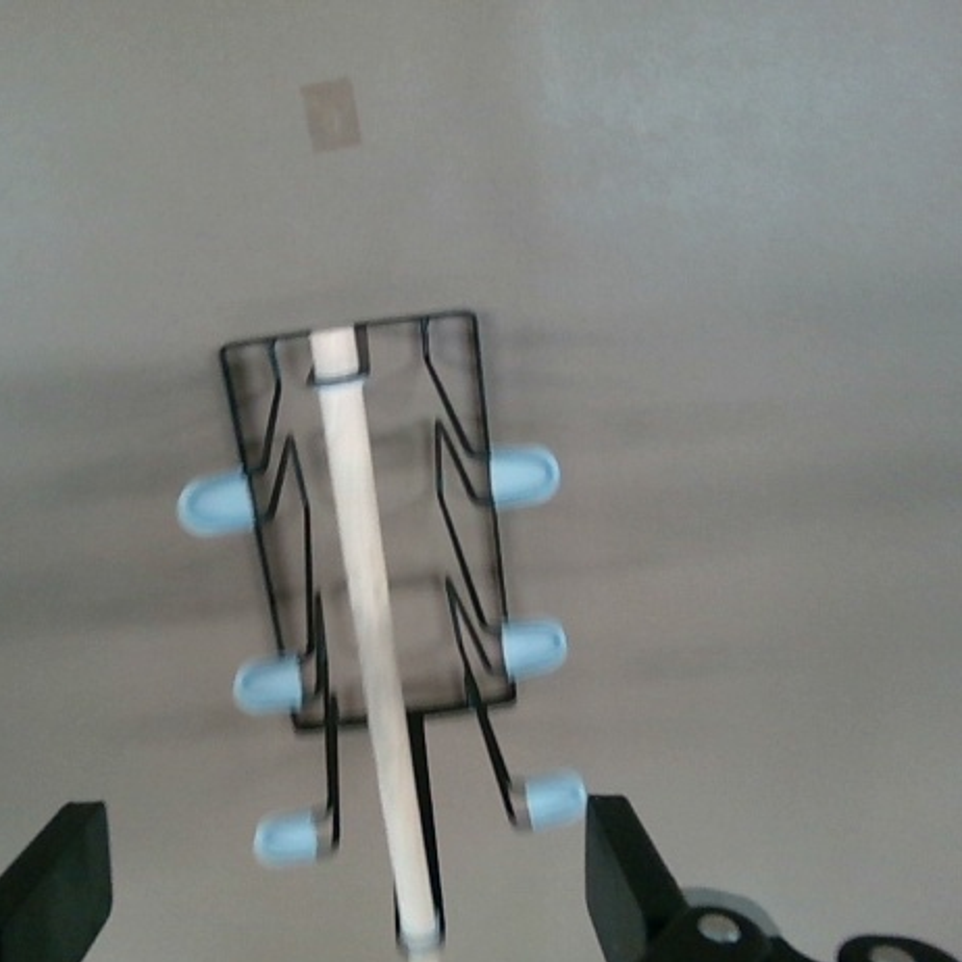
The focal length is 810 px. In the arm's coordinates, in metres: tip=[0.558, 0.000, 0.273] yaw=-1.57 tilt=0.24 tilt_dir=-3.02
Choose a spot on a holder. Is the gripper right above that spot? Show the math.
Holder: pixel (365, 542)
Spot straight below the gripper: (361, 587)
Error right in the picture ≈ 0.002 m
Error up in the picture ≈ 0.016 m
Picture right, in the arm's axes = (cos(yaw), sin(yaw)) = (cos(-1.57), sin(-1.57)) = (0.001, -1.000)
Picture up, in the arm's axes = (-sin(yaw), cos(yaw)) = (1.000, 0.001)
Move = error right × picture right + error up × picture up = 0.002 × (0.001, -1.000) + 0.016 × (1.000, 0.001) = (0.016, -0.002) m
Target = tip + move = (0.558, 0.000) + (0.016, -0.002) = (0.574, -0.002) m
Length of the move = √(0.016² + (-0.002)²) = 0.016 m
Lined up (within 0.02 m)? 0.016 < 0.02, so yes
